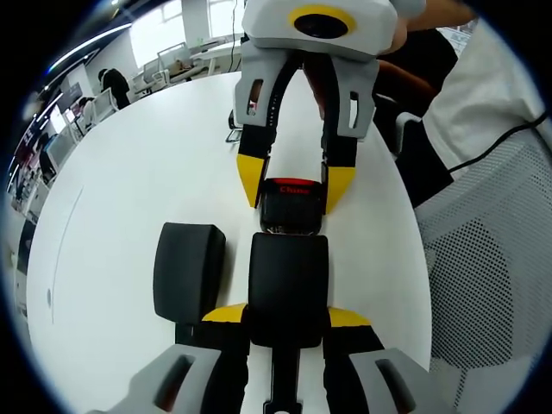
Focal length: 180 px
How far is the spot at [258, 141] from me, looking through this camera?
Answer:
Close to 11.8 cm.
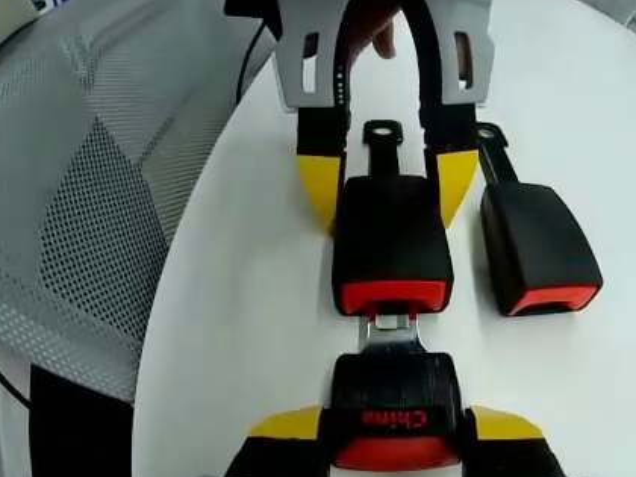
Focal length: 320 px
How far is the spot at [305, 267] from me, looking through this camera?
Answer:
Close to 16.5 cm.
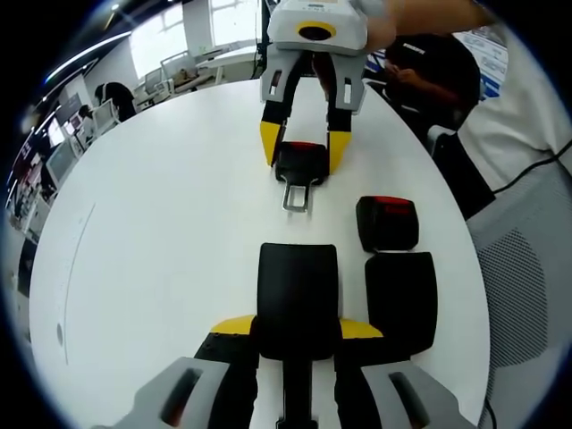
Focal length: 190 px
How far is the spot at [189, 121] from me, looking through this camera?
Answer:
Close to 27.5 cm.
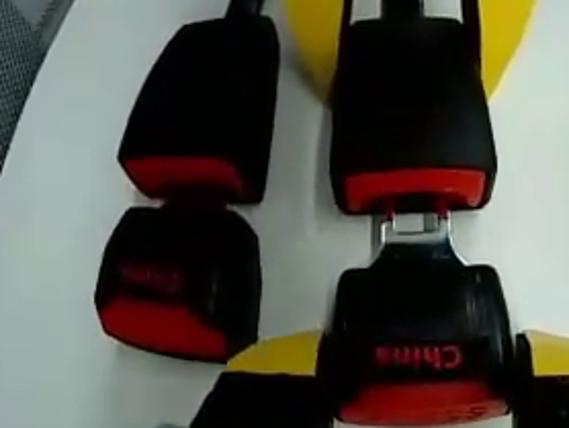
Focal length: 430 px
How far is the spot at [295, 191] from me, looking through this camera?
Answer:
Close to 15.5 cm.
